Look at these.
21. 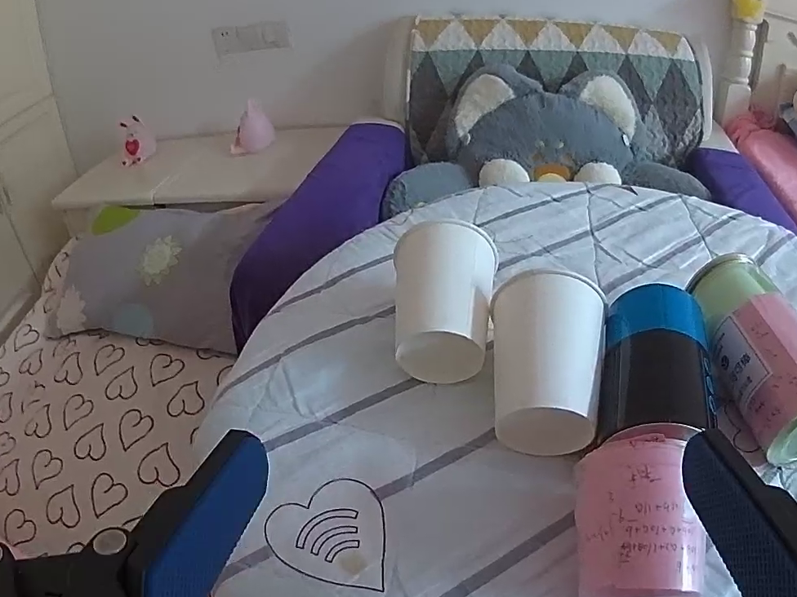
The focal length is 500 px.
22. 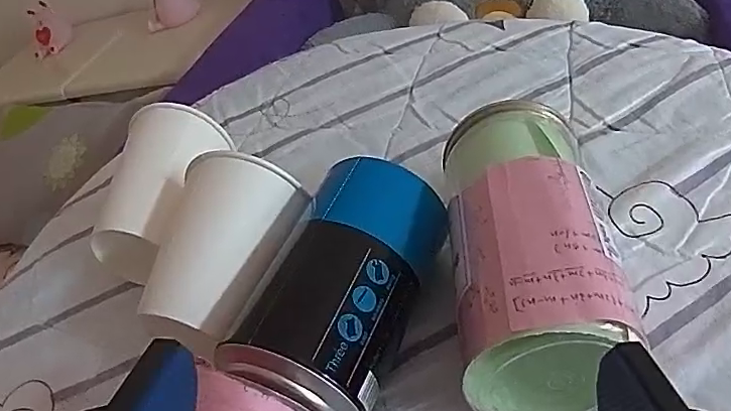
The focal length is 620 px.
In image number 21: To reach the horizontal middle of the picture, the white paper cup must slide left.
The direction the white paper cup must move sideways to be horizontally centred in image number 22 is right.
